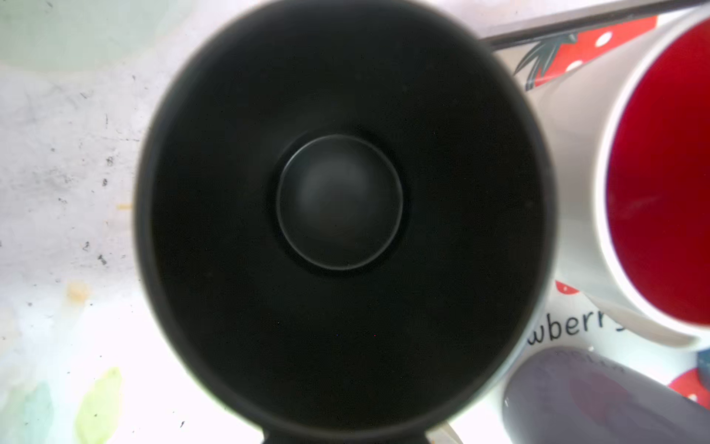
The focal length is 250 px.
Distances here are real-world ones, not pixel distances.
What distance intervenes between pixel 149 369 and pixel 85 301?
2.06 inches

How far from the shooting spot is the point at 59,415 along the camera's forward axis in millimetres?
150

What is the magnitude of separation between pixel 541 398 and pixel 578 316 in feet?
0.179

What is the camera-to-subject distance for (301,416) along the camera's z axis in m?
0.061

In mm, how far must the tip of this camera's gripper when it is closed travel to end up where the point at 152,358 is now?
131

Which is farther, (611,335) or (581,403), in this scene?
(611,335)

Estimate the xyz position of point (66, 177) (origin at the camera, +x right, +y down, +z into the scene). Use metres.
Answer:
(-0.156, -0.019, 0.138)

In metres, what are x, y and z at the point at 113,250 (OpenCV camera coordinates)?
(-0.133, 0.020, 0.143)

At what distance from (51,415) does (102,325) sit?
6.2cm

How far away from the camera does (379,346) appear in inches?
3.40

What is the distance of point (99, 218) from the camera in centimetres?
14.1

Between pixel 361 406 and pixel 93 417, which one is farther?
pixel 93 417

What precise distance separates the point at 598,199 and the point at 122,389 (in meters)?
0.240

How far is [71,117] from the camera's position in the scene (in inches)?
5.35

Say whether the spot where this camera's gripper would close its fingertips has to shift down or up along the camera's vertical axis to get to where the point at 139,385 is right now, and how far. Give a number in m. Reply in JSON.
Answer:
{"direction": "down", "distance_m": 0.046}

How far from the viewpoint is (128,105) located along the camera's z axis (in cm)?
13.7

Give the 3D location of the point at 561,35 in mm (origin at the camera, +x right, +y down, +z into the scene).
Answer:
(113, -87, 130)

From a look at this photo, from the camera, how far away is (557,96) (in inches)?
3.37

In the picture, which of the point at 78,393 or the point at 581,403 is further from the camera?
the point at 78,393

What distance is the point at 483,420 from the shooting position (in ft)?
0.519

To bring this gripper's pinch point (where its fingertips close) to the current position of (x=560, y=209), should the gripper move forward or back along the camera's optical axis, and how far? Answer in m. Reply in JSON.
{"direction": "back", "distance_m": 0.021}

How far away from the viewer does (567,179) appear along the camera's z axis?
70mm

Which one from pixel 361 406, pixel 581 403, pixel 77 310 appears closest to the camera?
pixel 361 406

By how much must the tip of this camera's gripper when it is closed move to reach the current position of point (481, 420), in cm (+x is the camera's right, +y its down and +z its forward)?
(8.7, 7.1, 6.4)

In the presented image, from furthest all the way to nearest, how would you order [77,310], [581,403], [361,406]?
1. [77,310]
2. [581,403]
3. [361,406]

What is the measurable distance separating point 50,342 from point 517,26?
32.0 cm

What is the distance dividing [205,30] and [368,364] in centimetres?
17.1
